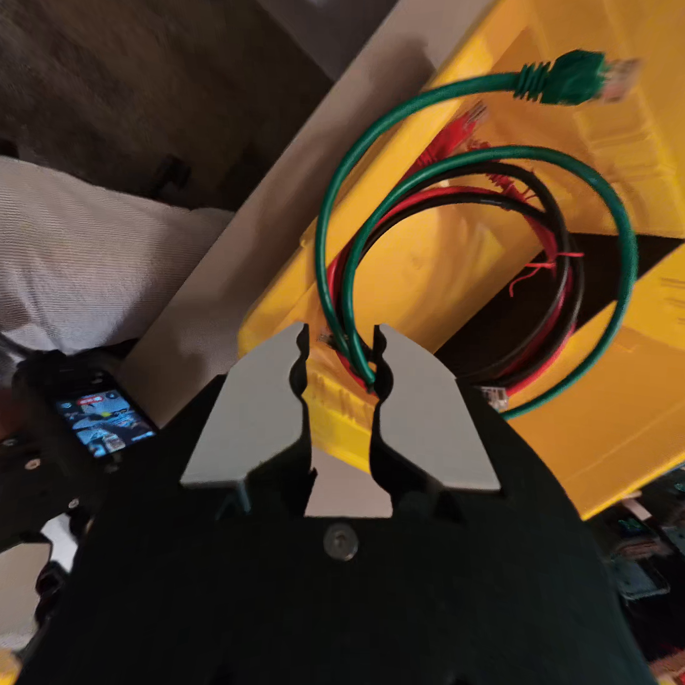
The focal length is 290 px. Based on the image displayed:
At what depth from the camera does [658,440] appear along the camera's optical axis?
8.65 inches

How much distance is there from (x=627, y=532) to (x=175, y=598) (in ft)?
2.031

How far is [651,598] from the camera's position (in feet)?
4.329

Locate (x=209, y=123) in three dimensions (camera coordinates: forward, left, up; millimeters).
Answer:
(705, 327, 537)

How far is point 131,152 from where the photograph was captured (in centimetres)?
70.4

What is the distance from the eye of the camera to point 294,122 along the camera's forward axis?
0.730 metres

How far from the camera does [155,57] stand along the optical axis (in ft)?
2.099

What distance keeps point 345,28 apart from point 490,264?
0.571 m

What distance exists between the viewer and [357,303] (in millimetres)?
220

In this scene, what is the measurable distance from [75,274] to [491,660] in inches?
15.51

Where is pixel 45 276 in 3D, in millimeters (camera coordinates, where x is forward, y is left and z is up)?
(276, 286, 64)

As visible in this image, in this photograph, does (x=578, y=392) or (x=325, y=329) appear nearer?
(x=325, y=329)

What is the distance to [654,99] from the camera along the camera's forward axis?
0.116 metres

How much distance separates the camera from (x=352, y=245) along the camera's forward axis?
159 mm

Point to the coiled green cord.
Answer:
(443,166)

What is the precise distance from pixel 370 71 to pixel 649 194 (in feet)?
0.529

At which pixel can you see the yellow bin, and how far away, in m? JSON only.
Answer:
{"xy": [407, 282], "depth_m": 0.219}

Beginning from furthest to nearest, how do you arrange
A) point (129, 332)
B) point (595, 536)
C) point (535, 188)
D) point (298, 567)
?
point (595, 536) > point (129, 332) > point (535, 188) > point (298, 567)

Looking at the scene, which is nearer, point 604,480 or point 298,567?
point 298,567
